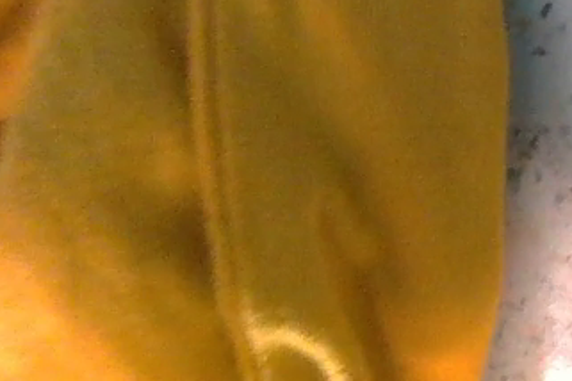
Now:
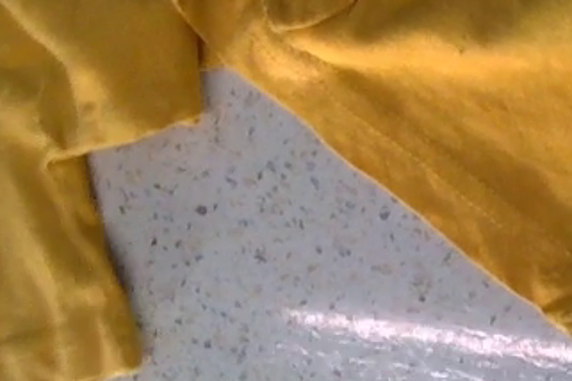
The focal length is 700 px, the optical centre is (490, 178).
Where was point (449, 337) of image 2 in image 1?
out of view
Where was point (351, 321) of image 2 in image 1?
out of view
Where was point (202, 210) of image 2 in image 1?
out of view
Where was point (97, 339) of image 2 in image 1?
out of view
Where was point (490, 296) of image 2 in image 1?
out of view
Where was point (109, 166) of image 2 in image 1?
out of view
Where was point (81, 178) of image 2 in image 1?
out of view
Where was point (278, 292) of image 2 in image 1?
out of view
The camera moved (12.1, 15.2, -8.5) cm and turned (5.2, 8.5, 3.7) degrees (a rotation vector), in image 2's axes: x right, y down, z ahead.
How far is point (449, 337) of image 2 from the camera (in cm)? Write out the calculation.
Same point in image 1: out of view, so can't triangulate
Depth by eye ~ 20.7 cm
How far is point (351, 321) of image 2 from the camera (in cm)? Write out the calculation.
Same point in image 1: out of view, so can't triangulate
Depth by eye ~ 21.4 cm
